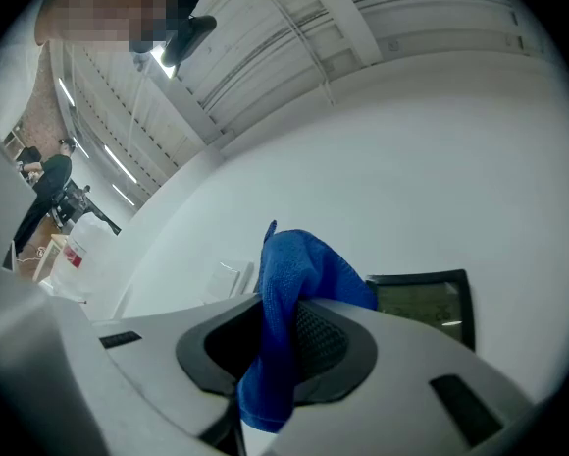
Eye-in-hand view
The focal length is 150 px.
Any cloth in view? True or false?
True

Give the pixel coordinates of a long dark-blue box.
No long dark-blue box in this image

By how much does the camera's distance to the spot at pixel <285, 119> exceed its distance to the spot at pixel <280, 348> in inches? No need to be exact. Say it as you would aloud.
Thirty-six inches

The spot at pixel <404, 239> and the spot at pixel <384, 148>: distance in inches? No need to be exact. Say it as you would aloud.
Eight inches

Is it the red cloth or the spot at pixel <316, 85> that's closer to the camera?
Not found

